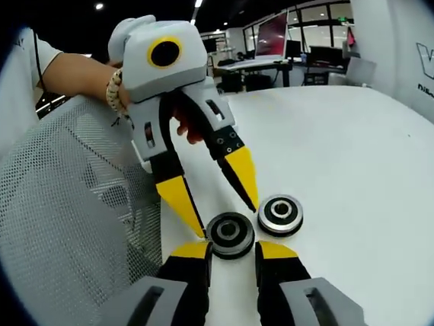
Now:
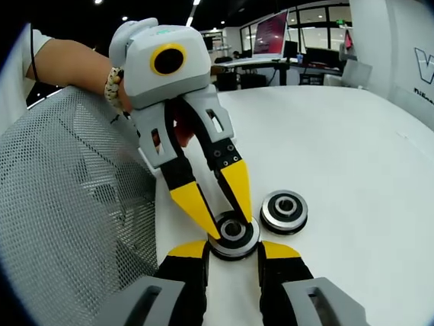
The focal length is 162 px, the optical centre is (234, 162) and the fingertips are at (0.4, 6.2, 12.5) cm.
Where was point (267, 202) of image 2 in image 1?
[264, 206]
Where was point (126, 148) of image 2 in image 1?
[129, 153]
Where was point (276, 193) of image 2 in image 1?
[272, 197]
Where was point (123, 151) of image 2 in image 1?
[127, 155]
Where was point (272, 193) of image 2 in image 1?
[269, 197]
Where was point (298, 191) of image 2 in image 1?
[294, 194]
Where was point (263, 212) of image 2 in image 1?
[259, 217]
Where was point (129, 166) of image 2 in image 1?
[135, 171]
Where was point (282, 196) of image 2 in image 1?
[277, 200]
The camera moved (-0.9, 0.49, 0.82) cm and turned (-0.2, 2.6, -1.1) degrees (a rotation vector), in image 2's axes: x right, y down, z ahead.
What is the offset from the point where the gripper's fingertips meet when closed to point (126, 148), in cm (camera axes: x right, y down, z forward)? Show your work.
Match in image 1: (129, 153)
Lens distortion: too large to triangulate
Depth ~ 19.9 cm
Right of the camera ~ -15.9 cm
Down from the camera ~ -2.0 cm
Offset = (right, down, depth) - fingertips = (-15.9, -2.0, 19.9) - (0.4, 6.2, 12.5) = (-16.3, -8.2, 7.4) cm
If I closed now, would that point be between the fingertips? no
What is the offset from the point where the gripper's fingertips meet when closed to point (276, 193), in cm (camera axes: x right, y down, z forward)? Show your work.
Match in image 1: (272, 197)
Lens distortion: small
Without the rotation = (272, 197) rotated by (0.2, -2.6, 1.1) degrees = (264, 197)
Parallax in x = 264 - 276 = -12 px
Pixels from centre = 264 - 234 = 30 px
Depth = (focal length * move right - pixels from centre * move ahead) / parallax = (162 * (-0.9) - 30 * 0.82) / (-12) = (-145.8 - 24.6) / (-12) = -170.4 / (-12) = 14.2 cm
Right of the camera ~ 3.9 cm
Down from the camera ~ 2.8 cm
Offset = (right, down, depth) - fingertips = (3.9, 2.8, 14.2) - (0.4, 6.2, 12.5) = (3.5, -3.4, 1.7) cm
If I closed now, would that point be between the fingertips? no
